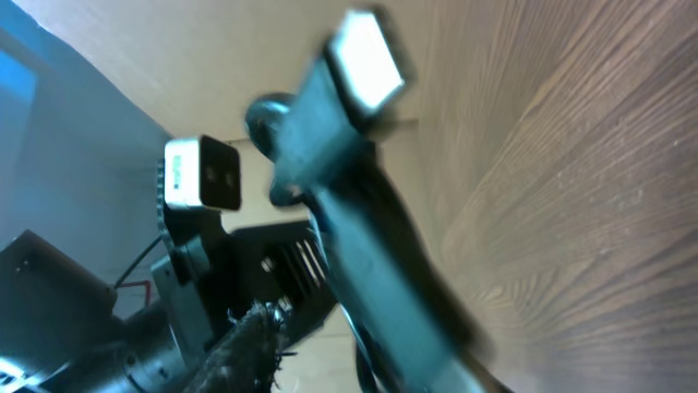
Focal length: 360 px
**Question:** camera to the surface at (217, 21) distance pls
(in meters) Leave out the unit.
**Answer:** 0.697

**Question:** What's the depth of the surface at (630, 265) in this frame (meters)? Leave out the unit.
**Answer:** 0.251

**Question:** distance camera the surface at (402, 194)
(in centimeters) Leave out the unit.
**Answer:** 111.6

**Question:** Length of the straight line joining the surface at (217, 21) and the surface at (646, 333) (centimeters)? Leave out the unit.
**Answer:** 78.4

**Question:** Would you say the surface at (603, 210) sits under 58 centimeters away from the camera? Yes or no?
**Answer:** Yes.

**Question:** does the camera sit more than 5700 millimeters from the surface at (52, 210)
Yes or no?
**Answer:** No.

